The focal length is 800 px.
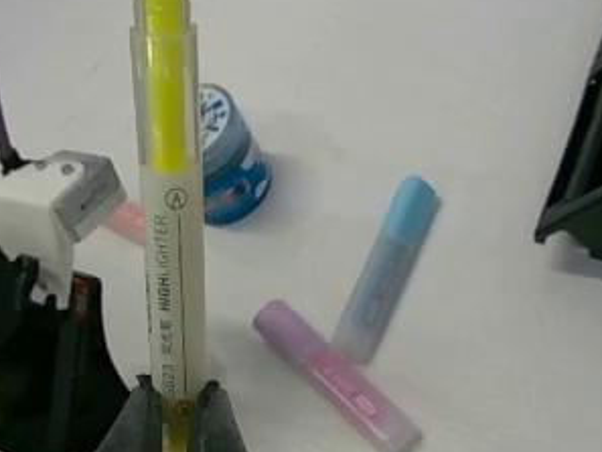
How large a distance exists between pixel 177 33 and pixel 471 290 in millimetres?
365

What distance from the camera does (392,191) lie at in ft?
1.67

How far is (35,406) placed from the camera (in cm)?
36.0

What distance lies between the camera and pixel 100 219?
0.38 metres

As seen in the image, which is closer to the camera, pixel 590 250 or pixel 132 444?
pixel 132 444

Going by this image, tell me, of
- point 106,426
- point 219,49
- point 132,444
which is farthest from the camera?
point 219,49

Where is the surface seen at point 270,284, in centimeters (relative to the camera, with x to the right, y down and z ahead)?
(-2.0, 3.7, 49.6)

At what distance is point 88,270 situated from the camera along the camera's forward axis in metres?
0.55

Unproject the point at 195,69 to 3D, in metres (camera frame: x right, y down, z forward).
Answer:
(-0.015, -0.022, 0.116)

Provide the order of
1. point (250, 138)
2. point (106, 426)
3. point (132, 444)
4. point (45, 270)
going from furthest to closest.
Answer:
point (250, 138)
point (106, 426)
point (45, 270)
point (132, 444)

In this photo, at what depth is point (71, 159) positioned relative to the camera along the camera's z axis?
370 millimetres

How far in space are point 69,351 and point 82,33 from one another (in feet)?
1.40

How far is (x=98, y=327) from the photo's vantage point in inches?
15.41

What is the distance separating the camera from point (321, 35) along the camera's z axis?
611 mm

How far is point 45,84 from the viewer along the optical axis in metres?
0.69

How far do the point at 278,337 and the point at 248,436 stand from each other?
2.33 inches

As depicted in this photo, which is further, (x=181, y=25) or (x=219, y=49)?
(x=219, y=49)

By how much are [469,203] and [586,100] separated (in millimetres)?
83

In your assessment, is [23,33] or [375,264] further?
[23,33]

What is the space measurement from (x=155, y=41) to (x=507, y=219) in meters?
0.39

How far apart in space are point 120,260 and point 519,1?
0.32 meters

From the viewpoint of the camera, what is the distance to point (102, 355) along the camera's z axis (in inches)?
15.92

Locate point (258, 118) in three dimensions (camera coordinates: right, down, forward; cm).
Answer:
(-3.2, -7.6, 58.2)
